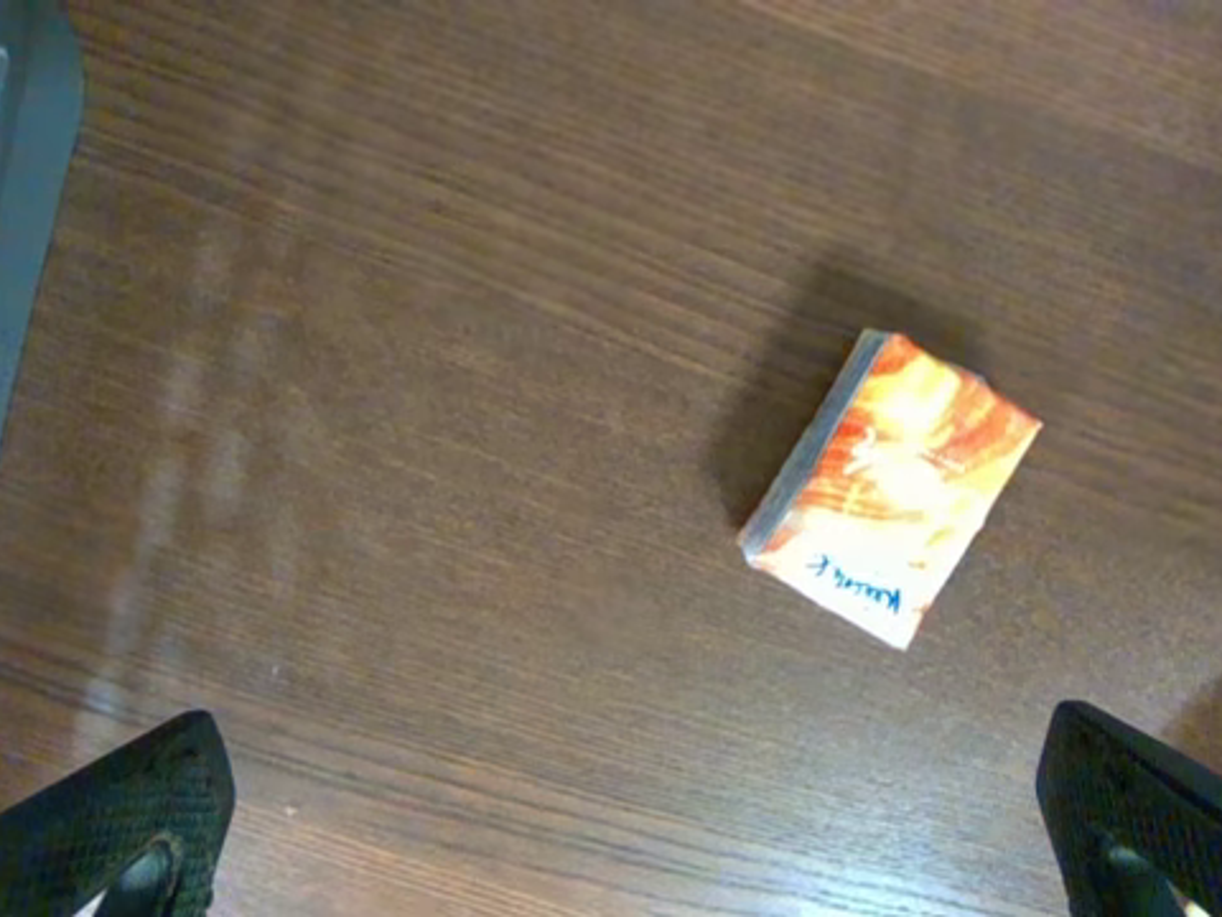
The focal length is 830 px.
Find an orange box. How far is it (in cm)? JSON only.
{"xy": [894, 485], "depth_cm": 22.1}
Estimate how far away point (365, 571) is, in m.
0.257
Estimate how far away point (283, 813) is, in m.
0.265
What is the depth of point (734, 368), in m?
0.249
